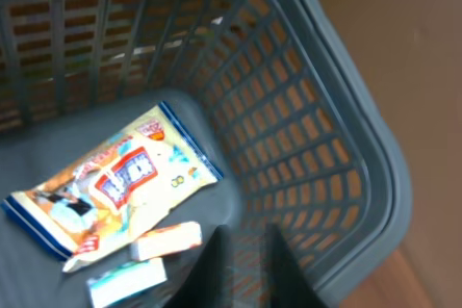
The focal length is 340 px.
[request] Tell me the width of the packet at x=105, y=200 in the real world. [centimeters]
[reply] Roughly 11.3 cm.
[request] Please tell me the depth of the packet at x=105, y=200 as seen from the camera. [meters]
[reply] The depth is 0.378 m.
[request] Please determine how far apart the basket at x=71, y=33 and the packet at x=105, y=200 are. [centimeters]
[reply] I'd say 18.8 cm.
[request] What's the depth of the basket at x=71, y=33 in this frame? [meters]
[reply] 0.285 m, roughly.
